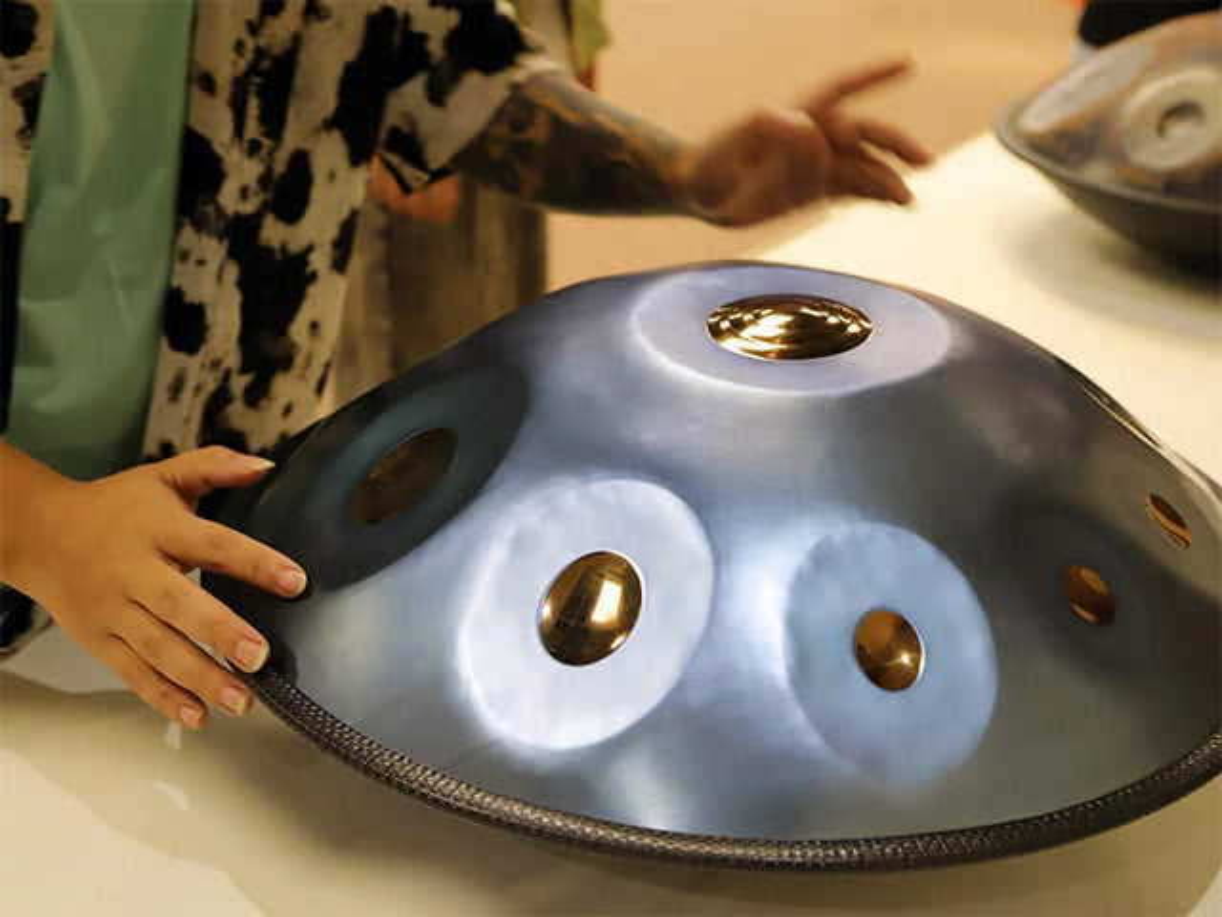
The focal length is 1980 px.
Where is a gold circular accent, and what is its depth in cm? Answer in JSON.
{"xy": [787, 327], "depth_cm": 107.1}
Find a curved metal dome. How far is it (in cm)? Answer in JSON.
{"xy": [749, 577], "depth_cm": 97.1}
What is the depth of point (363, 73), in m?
1.40
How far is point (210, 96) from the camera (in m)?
1.27
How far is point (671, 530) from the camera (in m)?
0.99
